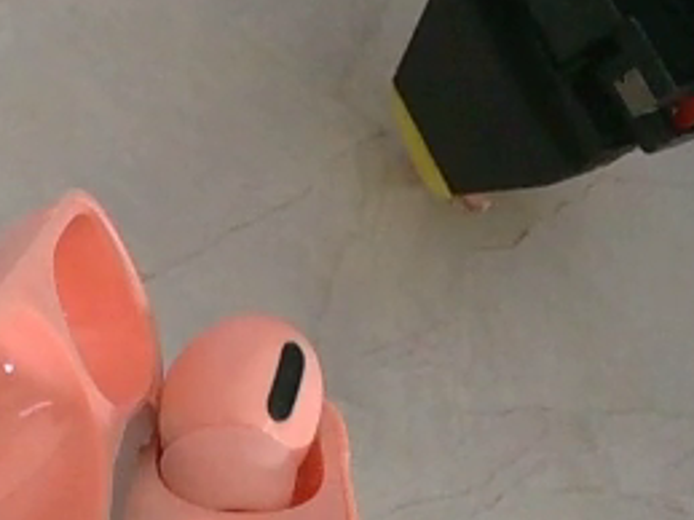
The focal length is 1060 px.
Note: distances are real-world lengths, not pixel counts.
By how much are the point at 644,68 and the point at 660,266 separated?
137 mm

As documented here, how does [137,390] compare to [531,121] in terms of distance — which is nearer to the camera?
[137,390]

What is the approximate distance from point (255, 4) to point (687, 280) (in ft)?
0.548

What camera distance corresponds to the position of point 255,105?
0.312 meters

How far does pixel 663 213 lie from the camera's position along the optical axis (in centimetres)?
37.3

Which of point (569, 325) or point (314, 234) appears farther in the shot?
point (569, 325)

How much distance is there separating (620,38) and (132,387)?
6.82 inches

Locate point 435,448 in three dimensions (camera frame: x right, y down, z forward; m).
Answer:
(0.023, 0.051, 0.288)

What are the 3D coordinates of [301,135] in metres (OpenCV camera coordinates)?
(-0.014, -0.037, 0.315)

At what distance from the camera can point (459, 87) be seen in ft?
0.909

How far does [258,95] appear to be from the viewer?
1.032ft

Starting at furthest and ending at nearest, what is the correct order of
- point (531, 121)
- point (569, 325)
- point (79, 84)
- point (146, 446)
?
1. point (569, 325)
2. point (79, 84)
3. point (531, 121)
4. point (146, 446)

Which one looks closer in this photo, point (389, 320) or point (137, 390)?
point (137, 390)

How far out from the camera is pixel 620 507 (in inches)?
12.13

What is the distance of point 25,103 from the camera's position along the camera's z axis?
0.905ft

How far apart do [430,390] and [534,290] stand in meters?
0.055

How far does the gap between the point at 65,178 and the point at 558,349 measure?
15.4 cm

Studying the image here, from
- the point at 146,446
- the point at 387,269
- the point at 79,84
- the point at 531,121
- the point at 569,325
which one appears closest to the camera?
the point at 146,446

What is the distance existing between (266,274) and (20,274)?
0.212m

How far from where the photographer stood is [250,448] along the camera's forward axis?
0.086 m

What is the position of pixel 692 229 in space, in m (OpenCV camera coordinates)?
(0.116, -0.010, 0.376)

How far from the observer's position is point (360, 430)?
0.917 ft

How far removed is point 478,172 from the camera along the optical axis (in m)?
0.280
